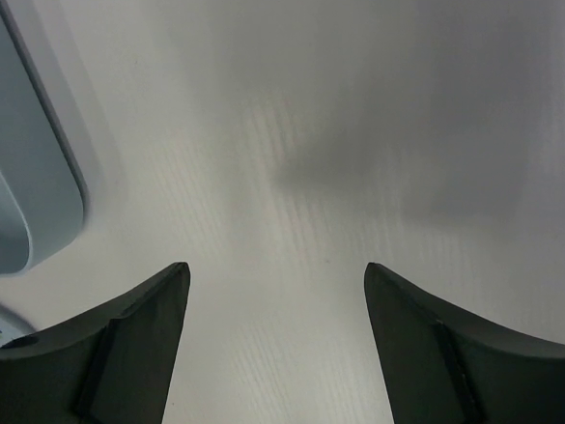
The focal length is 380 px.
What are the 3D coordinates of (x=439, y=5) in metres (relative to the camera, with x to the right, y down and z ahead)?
(0.055, -0.072, 0.132)

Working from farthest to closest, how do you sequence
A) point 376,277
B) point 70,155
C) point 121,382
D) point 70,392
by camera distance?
point 70,155
point 376,277
point 121,382
point 70,392

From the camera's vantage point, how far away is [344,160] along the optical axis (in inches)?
6.51

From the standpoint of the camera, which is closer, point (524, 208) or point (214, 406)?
point (524, 208)

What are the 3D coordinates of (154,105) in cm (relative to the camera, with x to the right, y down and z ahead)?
(-6.3, -5.2, 18.6)

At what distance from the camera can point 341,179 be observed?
0.554 ft

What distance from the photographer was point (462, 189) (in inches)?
6.05

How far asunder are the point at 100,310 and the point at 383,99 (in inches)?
4.87

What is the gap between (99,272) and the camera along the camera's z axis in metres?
0.25

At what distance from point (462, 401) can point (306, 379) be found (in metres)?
0.17

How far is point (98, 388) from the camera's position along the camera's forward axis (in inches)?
2.95

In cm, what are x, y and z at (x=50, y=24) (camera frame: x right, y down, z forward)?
(-11.5, -9.3, 18.6)

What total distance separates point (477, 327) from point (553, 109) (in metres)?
0.10

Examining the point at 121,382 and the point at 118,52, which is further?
the point at 118,52

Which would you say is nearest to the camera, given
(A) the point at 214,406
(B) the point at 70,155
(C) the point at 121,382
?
(C) the point at 121,382

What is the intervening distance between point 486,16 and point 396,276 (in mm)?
93

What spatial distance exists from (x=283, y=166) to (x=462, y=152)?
0.247 feet

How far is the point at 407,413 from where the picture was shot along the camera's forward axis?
0.10m

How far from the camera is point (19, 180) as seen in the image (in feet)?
0.62

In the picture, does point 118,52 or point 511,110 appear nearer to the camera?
point 511,110

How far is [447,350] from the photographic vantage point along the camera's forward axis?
0.08m

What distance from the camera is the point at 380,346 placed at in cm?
13.0

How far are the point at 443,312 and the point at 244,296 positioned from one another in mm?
140
